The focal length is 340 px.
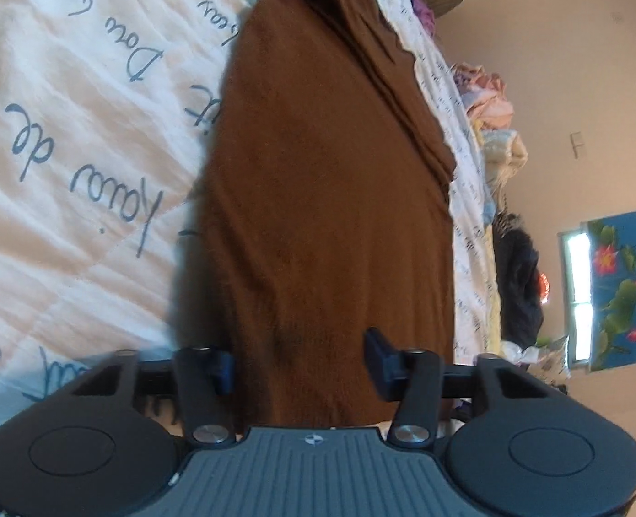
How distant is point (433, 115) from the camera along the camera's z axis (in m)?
0.532

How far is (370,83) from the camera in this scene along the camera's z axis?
31.4cm

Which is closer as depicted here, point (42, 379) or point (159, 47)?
point (42, 379)

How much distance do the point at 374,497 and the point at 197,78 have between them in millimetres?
161

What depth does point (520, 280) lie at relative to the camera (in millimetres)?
1114

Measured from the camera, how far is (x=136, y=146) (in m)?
0.104

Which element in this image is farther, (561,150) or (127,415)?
(561,150)

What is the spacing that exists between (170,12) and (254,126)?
74mm

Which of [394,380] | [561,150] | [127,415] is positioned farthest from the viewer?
[561,150]

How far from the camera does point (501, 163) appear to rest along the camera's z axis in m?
0.946

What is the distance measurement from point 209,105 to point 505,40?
2.421 meters

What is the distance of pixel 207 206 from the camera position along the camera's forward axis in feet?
0.414

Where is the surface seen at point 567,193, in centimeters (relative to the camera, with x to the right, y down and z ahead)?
(164.2, -42.6, 178.6)

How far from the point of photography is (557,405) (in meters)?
0.061

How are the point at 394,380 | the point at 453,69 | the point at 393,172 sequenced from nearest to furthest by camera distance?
the point at 394,380, the point at 393,172, the point at 453,69

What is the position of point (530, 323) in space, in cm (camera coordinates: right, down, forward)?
(79.6, 24.4, 109.0)

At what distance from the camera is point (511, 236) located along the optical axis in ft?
3.664

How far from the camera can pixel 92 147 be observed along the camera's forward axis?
90 mm

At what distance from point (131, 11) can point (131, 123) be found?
5.8cm

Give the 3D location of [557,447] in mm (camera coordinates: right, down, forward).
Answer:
(49, 38, 48)

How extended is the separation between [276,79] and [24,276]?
0.524ft

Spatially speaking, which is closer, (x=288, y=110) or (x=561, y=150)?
(x=288, y=110)

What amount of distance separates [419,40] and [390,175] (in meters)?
0.469
